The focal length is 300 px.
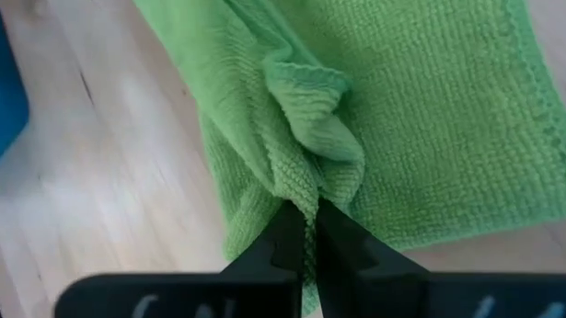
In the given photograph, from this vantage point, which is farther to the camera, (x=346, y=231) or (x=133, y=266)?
(x=133, y=266)

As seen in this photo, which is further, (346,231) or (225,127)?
(225,127)

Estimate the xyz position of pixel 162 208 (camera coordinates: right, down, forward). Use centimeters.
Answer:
(-6.2, 2.5, 15.4)

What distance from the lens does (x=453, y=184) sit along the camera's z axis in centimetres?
8.9

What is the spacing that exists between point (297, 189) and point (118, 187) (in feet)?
0.410

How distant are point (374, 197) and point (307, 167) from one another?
0.97 inches

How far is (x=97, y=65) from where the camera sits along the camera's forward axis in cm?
16.9

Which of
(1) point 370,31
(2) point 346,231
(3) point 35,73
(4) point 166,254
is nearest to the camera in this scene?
(2) point 346,231

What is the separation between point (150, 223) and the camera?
0.160 m

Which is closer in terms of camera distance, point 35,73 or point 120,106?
point 120,106

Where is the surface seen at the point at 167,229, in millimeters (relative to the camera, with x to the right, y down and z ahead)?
(-59, 36, 153)

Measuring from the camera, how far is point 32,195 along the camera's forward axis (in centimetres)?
22.2

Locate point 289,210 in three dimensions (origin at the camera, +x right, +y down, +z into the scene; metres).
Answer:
(0.002, 0.015, 0.087)

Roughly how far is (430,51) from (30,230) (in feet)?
0.951

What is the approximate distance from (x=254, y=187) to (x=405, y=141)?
0.055 metres

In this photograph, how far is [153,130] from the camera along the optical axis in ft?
0.497

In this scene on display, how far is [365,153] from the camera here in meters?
0.101

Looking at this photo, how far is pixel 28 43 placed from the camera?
20.4 centimetres

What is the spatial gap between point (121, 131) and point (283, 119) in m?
0.107

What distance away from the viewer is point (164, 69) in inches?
5.66

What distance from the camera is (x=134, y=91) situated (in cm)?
15.6

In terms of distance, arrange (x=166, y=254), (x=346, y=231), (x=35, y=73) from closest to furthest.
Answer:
(x=346, y=231) < (x=166, y=254) < (x=35, y=73)
